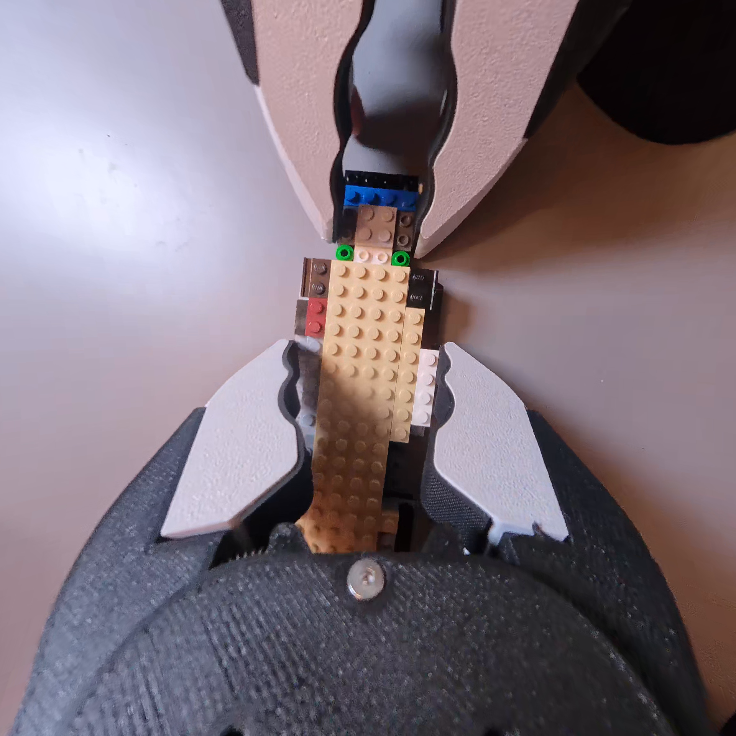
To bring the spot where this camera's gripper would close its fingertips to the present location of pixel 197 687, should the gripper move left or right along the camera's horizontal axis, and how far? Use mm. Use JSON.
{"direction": "left", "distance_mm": 21}

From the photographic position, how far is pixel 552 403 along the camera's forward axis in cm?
14.5

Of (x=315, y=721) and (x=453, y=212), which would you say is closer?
(x=315, y=721)

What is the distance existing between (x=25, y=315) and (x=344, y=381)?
0.169 meters

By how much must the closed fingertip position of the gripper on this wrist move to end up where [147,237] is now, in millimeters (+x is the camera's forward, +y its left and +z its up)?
(6, 107, 54)

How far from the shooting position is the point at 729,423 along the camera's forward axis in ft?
0.459

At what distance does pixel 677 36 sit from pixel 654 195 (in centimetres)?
5.3

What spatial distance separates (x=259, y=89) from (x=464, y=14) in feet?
0.180

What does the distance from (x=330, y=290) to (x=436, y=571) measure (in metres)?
0.106

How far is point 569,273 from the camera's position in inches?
5.51

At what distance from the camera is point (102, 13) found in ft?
0.469

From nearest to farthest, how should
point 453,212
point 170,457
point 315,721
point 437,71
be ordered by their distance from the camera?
point 315,721 < point 170,457 < point 453,212 < point 437,71

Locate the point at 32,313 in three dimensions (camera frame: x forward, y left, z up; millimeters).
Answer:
(156, 169, 28)

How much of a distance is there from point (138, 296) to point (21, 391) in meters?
0.081

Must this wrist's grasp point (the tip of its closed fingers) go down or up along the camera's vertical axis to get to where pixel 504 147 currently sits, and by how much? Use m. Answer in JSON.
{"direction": "up", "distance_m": 0.056}

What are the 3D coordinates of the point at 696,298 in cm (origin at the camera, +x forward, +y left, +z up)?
(13.7, -14.6, 3.1)

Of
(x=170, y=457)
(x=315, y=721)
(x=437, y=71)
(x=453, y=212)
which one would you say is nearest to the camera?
(x=315, y=721)

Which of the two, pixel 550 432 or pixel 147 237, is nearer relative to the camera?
pixel 550 432

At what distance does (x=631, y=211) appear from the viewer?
0.136 metres

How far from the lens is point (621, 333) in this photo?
140 mm

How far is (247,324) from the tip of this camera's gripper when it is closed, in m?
0.060

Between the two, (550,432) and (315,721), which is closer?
(315,721)

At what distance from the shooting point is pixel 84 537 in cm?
16.3

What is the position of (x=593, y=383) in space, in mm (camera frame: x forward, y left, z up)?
(143, -105, -7)

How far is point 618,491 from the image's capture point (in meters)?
0.146

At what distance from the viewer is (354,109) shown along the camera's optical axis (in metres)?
0.137

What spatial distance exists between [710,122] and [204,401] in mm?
250
